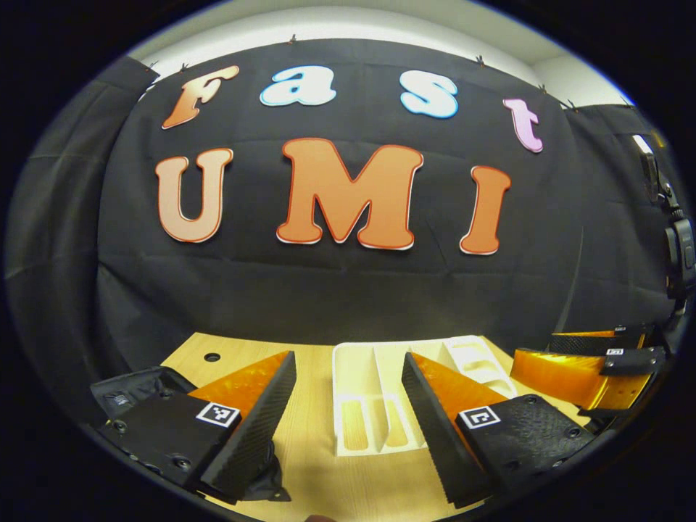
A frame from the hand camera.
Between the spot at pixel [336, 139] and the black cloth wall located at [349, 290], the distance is 46.3 centimeters.
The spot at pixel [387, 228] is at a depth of 58.3 centimeters.
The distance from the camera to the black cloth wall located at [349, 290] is 63.8 centimeters.
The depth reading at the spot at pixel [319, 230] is 57.1 centimeters.
